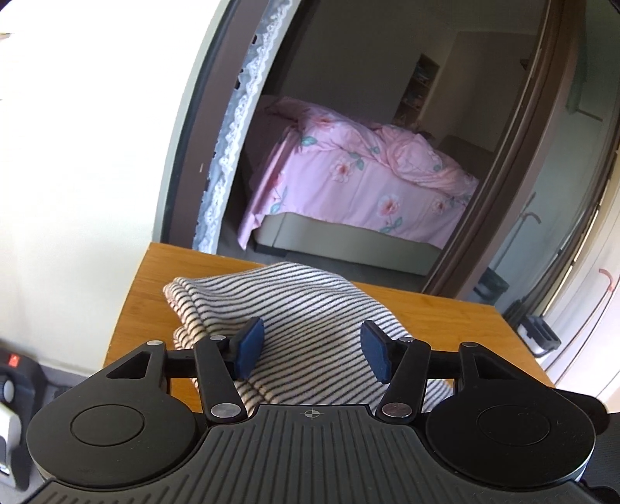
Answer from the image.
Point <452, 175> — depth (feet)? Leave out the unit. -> 4.0
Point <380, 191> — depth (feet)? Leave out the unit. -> 4.1
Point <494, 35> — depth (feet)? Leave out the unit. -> 6.6
